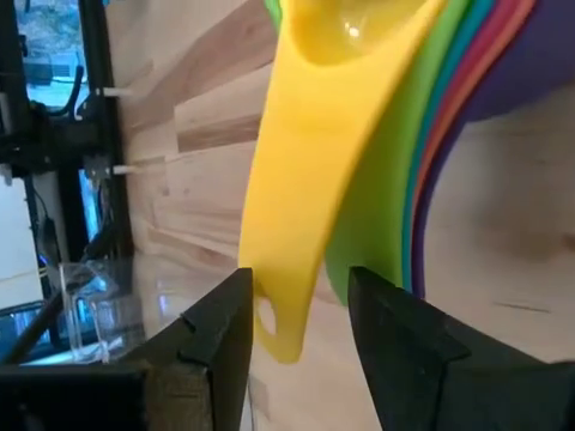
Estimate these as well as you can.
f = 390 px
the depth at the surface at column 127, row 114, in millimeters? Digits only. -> 498
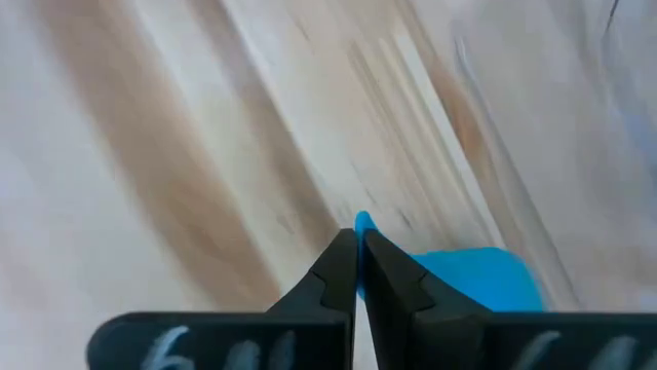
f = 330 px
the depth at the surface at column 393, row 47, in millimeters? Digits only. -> 193
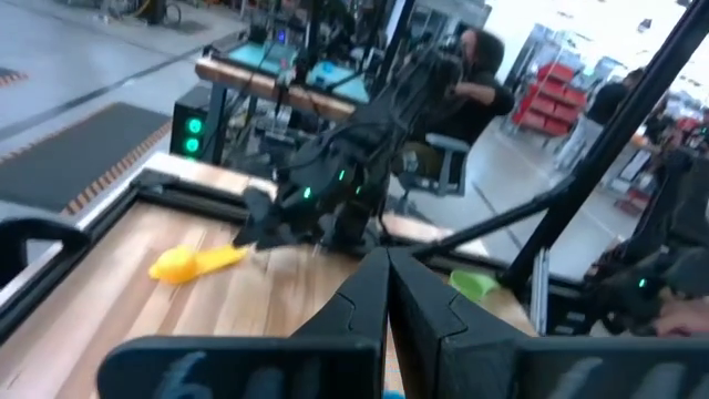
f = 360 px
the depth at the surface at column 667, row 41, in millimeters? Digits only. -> 530
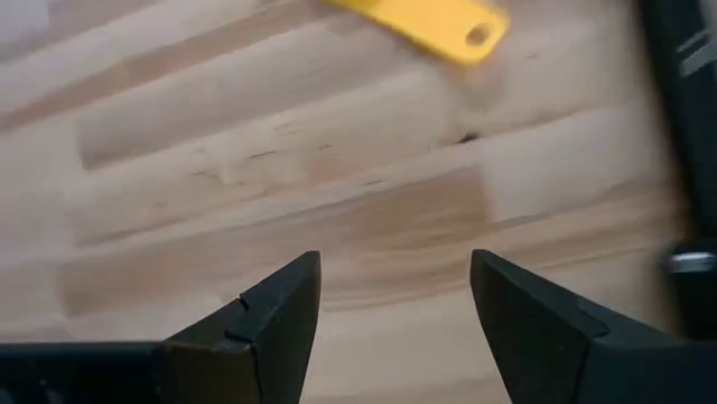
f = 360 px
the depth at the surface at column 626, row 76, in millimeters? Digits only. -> 182
